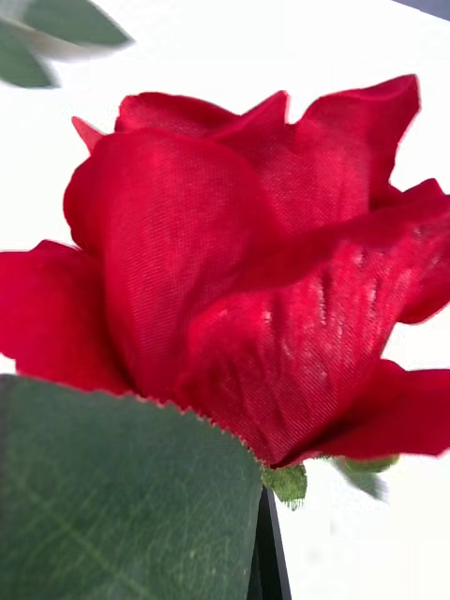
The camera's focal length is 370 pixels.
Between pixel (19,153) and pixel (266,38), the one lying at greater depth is pixel (266,38).
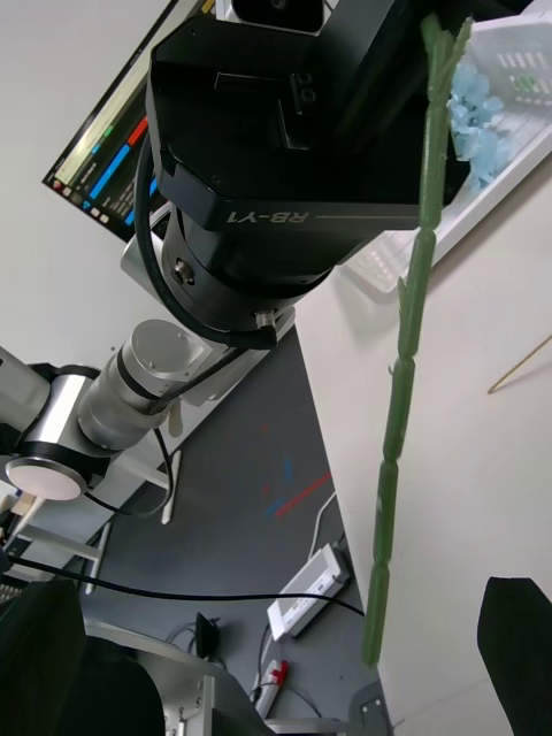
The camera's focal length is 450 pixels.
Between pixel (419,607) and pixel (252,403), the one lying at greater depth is pixel (252,403).
